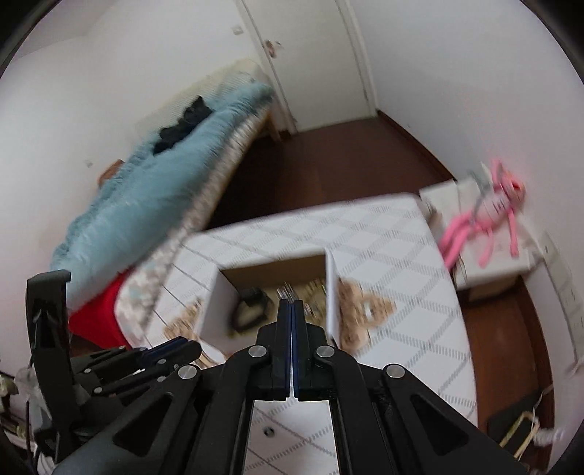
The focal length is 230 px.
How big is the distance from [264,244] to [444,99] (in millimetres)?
1055

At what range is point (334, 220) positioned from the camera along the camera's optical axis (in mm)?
426

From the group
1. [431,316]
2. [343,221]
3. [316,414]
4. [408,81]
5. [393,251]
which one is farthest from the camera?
[408,81]

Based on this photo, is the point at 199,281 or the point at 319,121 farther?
the point at 319,121

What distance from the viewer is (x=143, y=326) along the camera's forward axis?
0.42 meters

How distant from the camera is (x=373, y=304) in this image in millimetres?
290

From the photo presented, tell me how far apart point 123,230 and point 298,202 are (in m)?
0.95

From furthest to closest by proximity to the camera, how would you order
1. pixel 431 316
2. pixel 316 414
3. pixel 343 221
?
pixel 343 221 → pixel 431 316 → pixel 316 414

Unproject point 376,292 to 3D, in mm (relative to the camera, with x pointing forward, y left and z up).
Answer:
(301, -123, -64)

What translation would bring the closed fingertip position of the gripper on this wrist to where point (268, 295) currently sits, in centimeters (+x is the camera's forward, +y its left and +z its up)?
(22.5, 3.6, -3.9)

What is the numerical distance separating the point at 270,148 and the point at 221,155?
123.7cm

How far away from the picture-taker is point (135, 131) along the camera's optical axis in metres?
1.85

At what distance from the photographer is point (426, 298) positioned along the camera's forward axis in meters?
0.27

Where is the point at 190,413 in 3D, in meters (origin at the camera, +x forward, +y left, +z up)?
(0.050, 0.030, -0.050)

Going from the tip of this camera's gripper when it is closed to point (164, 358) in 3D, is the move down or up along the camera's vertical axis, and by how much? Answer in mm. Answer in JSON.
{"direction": "down", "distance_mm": 46}

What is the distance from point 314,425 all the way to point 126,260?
54.6cm

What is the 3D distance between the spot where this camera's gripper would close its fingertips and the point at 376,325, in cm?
19.2

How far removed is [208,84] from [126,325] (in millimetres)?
2102

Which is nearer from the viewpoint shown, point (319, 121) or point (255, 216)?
point (255, 216)

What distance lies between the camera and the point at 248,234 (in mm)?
481

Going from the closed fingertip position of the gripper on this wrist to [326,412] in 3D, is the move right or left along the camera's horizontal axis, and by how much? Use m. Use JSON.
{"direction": "right", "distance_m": 0.042}

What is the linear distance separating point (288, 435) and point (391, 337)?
7.04 inches

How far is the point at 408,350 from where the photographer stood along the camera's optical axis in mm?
232

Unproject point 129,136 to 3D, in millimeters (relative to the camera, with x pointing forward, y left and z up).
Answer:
(1896, 1880, 1306)

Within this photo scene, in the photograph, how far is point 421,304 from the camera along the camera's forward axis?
264 mm

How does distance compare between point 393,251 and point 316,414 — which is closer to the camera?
point 316,414

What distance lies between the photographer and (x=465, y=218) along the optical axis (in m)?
0.57
